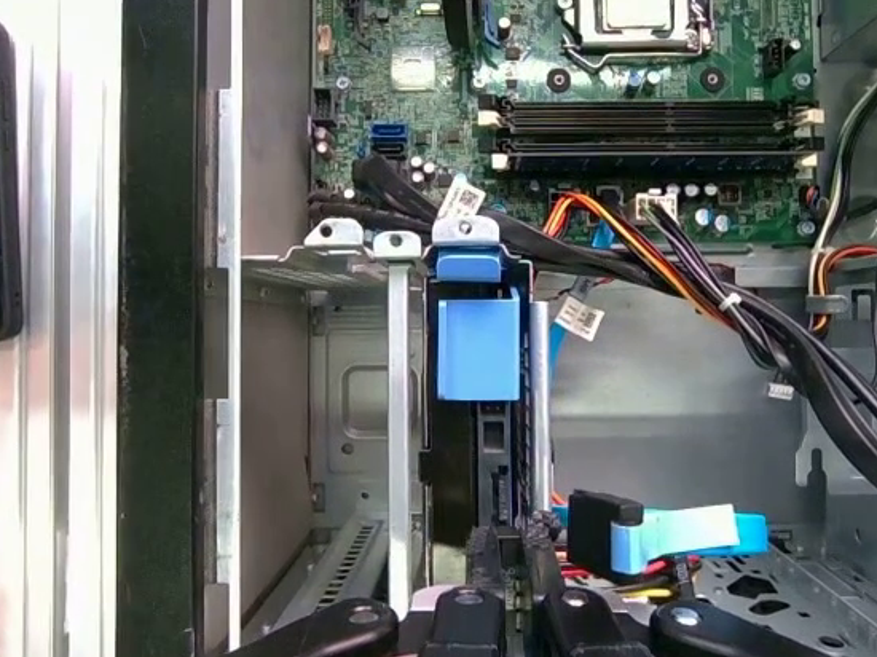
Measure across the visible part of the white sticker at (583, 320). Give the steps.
Actual size ≈ 1.8 cm
Edge pixels: (559, 309), (598, 327)
Size in pixels = √((598 − 559)² + (327 − 309)²) = 43 px
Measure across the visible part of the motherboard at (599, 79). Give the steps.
Actual size ≈ 24.3 cm
Edge pixels: (314, 79), (814, 79)
Size in pixels = 814 − 314 = 500 px
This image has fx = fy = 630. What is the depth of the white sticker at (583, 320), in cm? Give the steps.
Distance = focal length × actual size / size in pixels = 630 × 1.8 / 43 = 26.4 cm
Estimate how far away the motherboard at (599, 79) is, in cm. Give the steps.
Distance = focal length × actual size / size in pixels = 630 × 24.3 / 500 = 30.6 cm
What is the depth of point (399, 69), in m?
0.307
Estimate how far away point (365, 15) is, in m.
0.308
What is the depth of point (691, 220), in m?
0.302
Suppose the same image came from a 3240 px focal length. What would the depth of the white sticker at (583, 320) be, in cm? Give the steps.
Distance = focal length × actual size / size in pixels = 3240 × 1.8 / 43 = 135.6 cm
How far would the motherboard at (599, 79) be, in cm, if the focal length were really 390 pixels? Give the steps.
Distance = focal length × actual size / size in pixels = 390 × 24.3 / 500 = 19.0 cm
